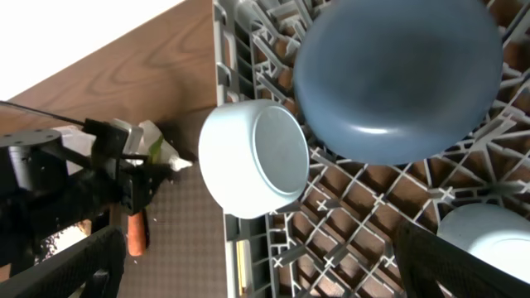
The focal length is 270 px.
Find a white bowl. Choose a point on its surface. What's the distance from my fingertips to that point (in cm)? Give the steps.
Where the fingertips would meet: pixel (261, 246), depth ≈ 9.5 cm
White bowl: pixel (252, 145), depth ≈ 21.1 cm
Forward = object depth − fingertip depth = 21.1 − 9.5 = 11.6 cm
Right of the fingertips ≈ -0.7 cm
Down from the fingertips ≈ -3.7 cm
Distance = √(forward² + right² + down²) = √(11.6² + (-0.7)² + (-3.7)²) = 12.2 cm
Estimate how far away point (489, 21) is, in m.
0.224
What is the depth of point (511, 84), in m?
0.275
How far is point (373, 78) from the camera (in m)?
0.247
